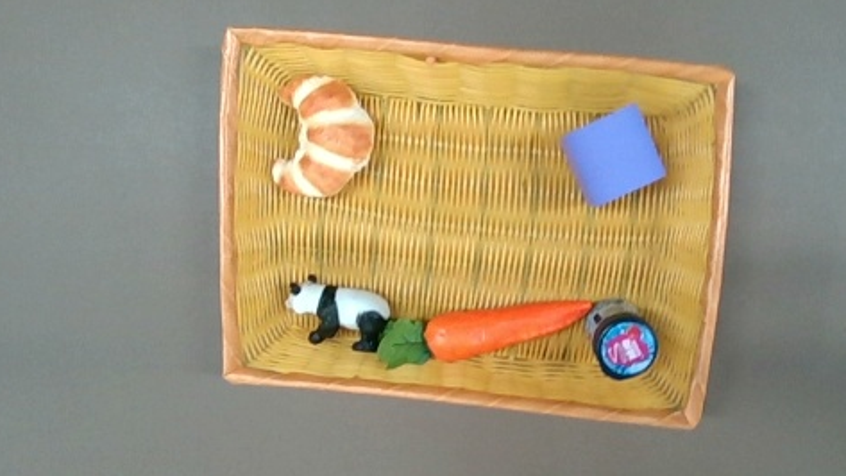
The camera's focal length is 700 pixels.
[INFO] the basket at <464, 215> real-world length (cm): 40
